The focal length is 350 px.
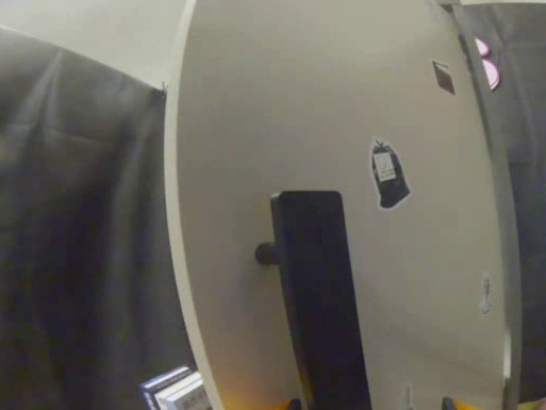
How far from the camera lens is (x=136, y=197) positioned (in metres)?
1.11

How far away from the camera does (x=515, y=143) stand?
0.71 meters

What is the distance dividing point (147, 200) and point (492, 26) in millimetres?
1215

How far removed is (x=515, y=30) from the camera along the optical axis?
69.3 cm

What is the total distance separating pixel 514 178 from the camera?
71.2 centimetres

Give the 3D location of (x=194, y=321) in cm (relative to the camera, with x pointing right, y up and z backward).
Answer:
(-3.3, -5.0, -12.9)

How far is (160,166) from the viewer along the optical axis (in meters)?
1.21

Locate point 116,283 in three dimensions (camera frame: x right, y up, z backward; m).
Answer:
(-0.500, -0.242, -0.986)

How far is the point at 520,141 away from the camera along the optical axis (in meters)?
0.70

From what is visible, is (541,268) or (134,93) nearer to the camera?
(541,268)

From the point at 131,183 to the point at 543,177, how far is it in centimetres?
120.1

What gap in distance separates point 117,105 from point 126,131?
0.11 metres

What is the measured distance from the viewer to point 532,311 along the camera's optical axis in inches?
26.00

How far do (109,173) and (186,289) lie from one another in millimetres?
1050

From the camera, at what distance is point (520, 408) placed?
556mm

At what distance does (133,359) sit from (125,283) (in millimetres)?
264

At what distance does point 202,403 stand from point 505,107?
1066 millimetres

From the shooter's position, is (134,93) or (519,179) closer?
(519,179)

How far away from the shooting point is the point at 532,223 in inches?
26.79

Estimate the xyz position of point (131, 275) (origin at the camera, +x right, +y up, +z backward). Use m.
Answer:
(-0.462, -0.223, -1.030)
